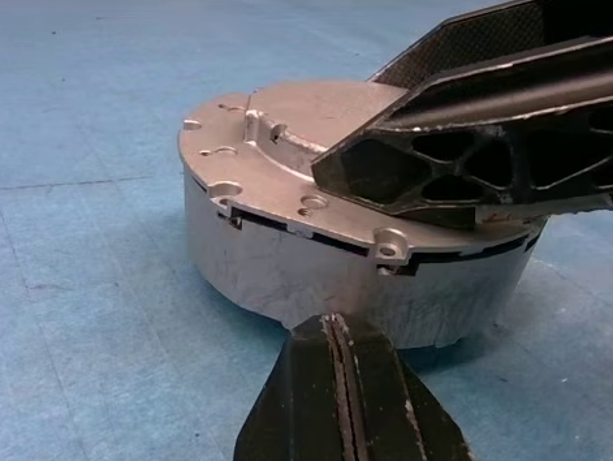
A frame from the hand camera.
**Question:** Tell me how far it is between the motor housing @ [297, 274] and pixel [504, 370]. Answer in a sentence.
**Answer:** A straight line from the motor housing @ [297, 274] to pixel [504, 370] would be 0.065 meters long.

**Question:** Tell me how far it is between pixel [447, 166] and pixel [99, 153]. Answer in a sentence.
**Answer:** A straight line from pixel [447, 166] to pixel [99, 153] would be 0.154 meters long.

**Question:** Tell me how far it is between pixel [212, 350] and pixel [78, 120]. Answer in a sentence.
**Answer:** A straight line from pixel [212, 350] to pixel [78, 120] would be 0.149 meters long.

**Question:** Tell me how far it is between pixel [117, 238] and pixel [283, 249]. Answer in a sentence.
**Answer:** A straight line from pixel [117, 238] to pixel [283, 249] would be 0.075 meters long.

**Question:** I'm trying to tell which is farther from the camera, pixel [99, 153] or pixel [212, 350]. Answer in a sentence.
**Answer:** Of pixel [99, 153] and pixel [212, 350], the one with the larger depth is pixel [99, 153].

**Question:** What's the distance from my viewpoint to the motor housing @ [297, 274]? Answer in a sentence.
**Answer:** By my estimate, the motor housing @ [297, 274] is 0.105 meters from the camera.

